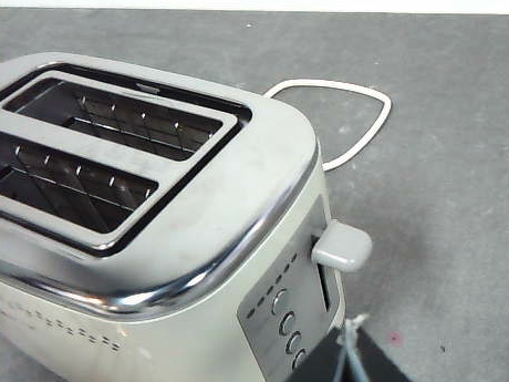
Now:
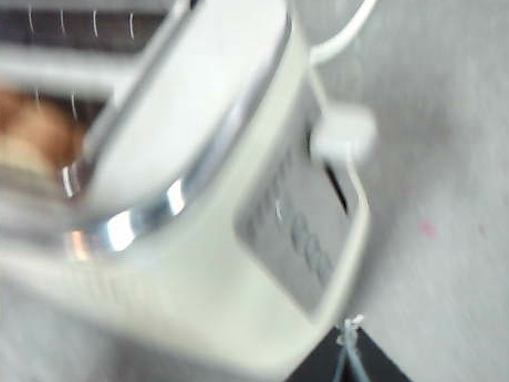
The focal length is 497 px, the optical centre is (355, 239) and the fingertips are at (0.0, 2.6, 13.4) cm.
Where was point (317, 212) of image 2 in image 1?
[305, 310]
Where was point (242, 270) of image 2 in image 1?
[233, 355]
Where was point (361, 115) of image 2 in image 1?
[359, 234]
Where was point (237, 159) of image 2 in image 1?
[254, 259]
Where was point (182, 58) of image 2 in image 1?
[223, 167]
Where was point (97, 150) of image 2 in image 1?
[132, 231]
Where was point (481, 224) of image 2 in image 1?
[443, 343]
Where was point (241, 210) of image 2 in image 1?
[247, 303]
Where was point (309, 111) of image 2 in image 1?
[318, 224]
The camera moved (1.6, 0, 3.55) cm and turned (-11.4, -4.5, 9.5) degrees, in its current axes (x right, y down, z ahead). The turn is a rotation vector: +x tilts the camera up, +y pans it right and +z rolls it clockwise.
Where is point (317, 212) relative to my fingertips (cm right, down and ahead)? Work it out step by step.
Match in image 1: (305, 310)
Lens distortion: small
With the camera's turn undone = (305, 310) rotated by (11.4, 4.5, -9.5) degrees = (349, 215)
Shift in x = 349 − 317 = 32 px
Pixels from centre = 349 − 355 = -6 px
Depth = (focal length × move right − pixels from centre × move ahead) ÷ shift = (497 × 1.6 − (-6) × 3.55) ÷ 32 = (795.2 − (-21.3)) ÷ 32 = 816.5 ÷ 32 = 25.5 cm
Right of the camera = (x − centre x) × depth ÷ focal length = (317 − 355) × 25.5 ÷ 497 = -1.9 cm
Down from the camera = (y − centre y) × depth ÷ focal length = (212 − 239) × 25.5 ÷ 497 = -1.4 cm
Offset = (right, down, depth) − fingertips = (-1.9, -1.4, 25.5) − (0.0, 2.6, 13.4) = (-1.9, -4.0, 12.1) cm
Is that point where the fingertips would close? no
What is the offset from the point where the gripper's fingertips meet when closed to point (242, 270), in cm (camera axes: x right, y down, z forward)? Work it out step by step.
Match in image 1: (233, 355)
Lens distortion: small
With the camera's turn undone = (233, 355) rotated by (11.4, 4.5, -9.5) degrees = (288, 268)
Shift in x = 288 − 242 = 46 px
Pixels from centre = 288 − 355 = -67 px
Depth = (focal length × move right − pixels from centre × move ahead) ÷ shift = (497 × 1.6 − (-67) × 3.55) ÷ 46 = (795.2 − (-237.85)) ÷ 46 = 1033.05 ÷ 46 = 22.5 cm
Right of the camera = (x − centre x) × depth ÷ focal length = (242 − 355) × 22.5 ÷ 497 = -5.1 cm
Down from the camera = (y − centre y) × depth ÷ focal length = (270 − 239) × 22.5 ÷ 497 = 1.4 cm
Offset = (right, down, depth) − fingertips = (-5.1, 1.4, 22.5) − (0.0, 2.6, 13.4) = (-5.1, -1.2, 9.1) cm
Is that point where the fingertips would close? no
